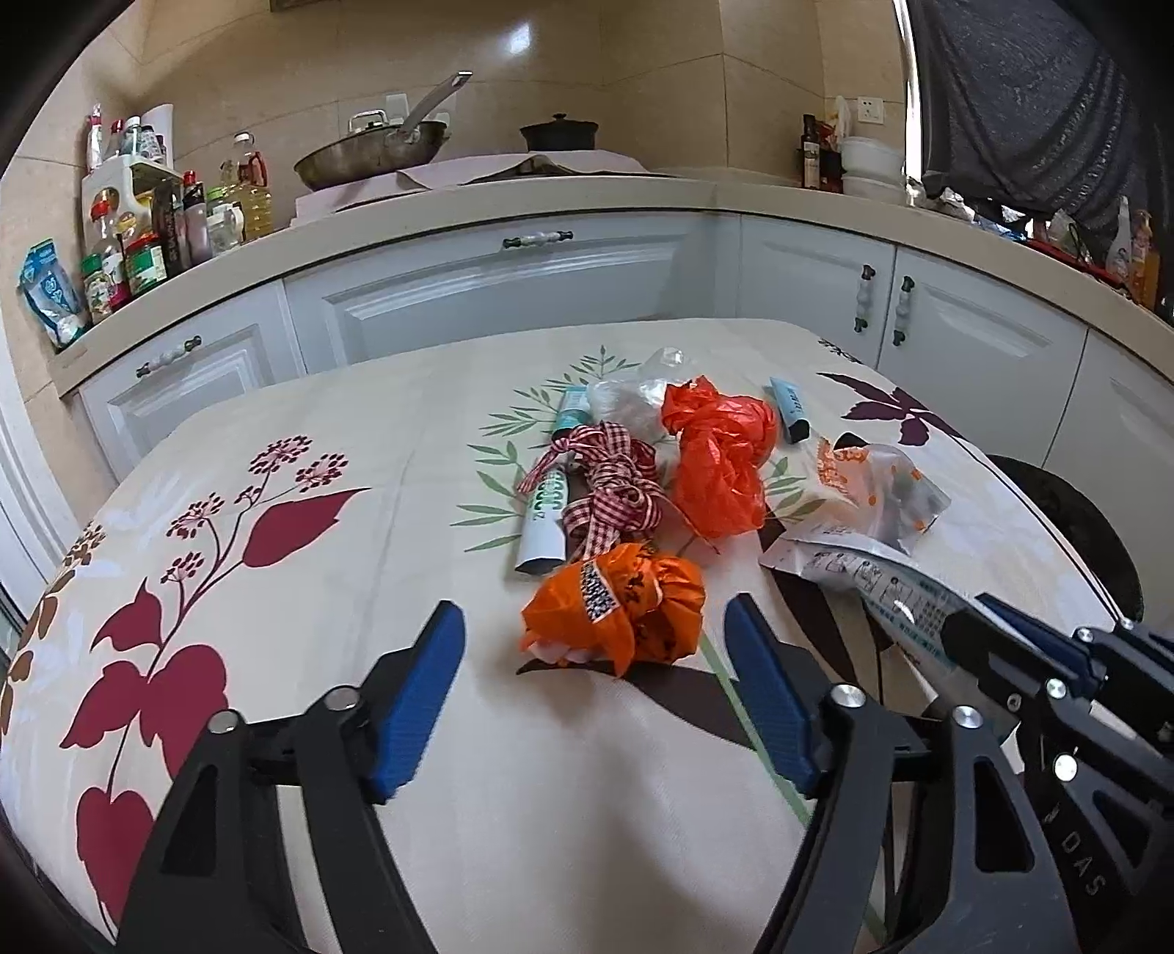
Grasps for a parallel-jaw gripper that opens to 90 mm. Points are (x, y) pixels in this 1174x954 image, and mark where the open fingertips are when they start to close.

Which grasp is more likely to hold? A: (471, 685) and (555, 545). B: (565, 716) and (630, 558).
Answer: B

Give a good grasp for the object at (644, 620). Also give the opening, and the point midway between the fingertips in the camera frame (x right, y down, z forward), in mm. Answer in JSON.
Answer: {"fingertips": [[482, 642], [730, 611]], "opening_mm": 87, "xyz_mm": [5, 46, 147]}

